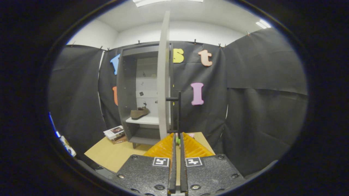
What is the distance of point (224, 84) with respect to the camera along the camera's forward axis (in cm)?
98.3

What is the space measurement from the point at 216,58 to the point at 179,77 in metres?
0.576

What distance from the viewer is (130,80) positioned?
665 millimetres

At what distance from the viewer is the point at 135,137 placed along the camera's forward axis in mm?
643

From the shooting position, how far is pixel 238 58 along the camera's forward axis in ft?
2.263

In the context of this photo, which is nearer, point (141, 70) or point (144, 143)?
point (144, 143)

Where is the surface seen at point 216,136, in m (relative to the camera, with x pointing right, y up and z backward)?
(0.594, -0.632, -1.105)

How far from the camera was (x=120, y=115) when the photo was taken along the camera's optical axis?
1.750ft

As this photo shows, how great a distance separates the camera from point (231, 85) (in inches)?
35.78

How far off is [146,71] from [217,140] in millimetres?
1427

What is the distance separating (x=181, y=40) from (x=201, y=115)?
1.222 m

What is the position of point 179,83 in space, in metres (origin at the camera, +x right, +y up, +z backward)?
(0.023, 0.220, -1.021)

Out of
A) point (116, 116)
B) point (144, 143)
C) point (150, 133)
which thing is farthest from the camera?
point (116, 116)

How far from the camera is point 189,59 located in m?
0.994

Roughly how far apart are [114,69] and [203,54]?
126.3 cm

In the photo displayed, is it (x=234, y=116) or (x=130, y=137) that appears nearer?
(x=130, y=137)

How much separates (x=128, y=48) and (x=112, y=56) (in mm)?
809

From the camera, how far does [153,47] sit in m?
0.472

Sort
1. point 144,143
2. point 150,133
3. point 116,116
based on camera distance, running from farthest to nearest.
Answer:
point 116,116 > point 150,133 > point 144,143

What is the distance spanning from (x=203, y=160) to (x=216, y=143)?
56.53 inches

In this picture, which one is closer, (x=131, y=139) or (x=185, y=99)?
(x=131, y=139)

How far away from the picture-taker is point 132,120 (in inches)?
23.52

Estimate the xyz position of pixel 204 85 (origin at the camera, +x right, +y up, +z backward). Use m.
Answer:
(0.330, 0.182, -1.030)
